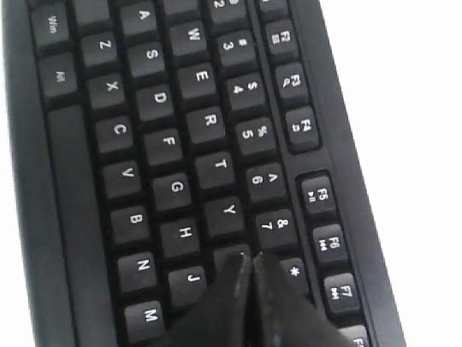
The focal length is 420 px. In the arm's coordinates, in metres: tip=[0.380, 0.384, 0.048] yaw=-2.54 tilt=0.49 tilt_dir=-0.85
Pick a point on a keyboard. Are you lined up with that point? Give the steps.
Keyboard: at (182, 139)
Spot straight below the gripper: (254, 289)
Gap right in the picture ≈ -0.031 m
Gap up in the picture ≈ 0.059 m
Picture right, in the arm's axes = (cos(yaw), sin(yaw)) = (cos(-2.54), sin(-2.54)) = (-0.824, -0.566)
Picture up, in the arm's axes = (-sin(yaw), cos(yaw)) = (0.566, -0.824)
Move = gap right × picture right + gap up × picture up = -0.031 × (-0.824, -0.566) + 0.059 × (0.566, -0.824) = (0.059, -0.031) m
New position = tip + move = (0.380, 0.384) + (0.059, -0.031) = (0.439, 0.353) m
Length of the move = √(0.059² + (-0.031)²) = 0.067 m
Lined up (within 0.02 m)? 0.067 ≥ 0.02, so no
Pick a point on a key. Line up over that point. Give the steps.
Key: at (137, 272)
Spot straight below the gripper: (254, 289)
Gap right in the picture ≈ -0.046 m
Gap up in the picture ≈ 0.006 m
Picture right, in the arm's axes = (cos(yaw), sin(yaw)) = (cos(-2.54), sin(-2.54)) = (-0.824, -0.566)
Picture up, in the arm's axes = (-sin(yaw), cos(yaw)) = (0.566, -0.824)
Move = gap right × picture right + gap up × picture up = -0.046 × (-0.824, -0.566) + 0.006 × (0.566, -0.824) = (0.041, 0.021) m
New position = tip + move = (0.380, 0.384) + (0.041, 0.021) = (0.421, 0.405) m
Length of the move = √(0.041² + 0.021²) = 0.046 m
Lined up before moving (within 0.02 m)? 0.046 ≥ 0.02, so no
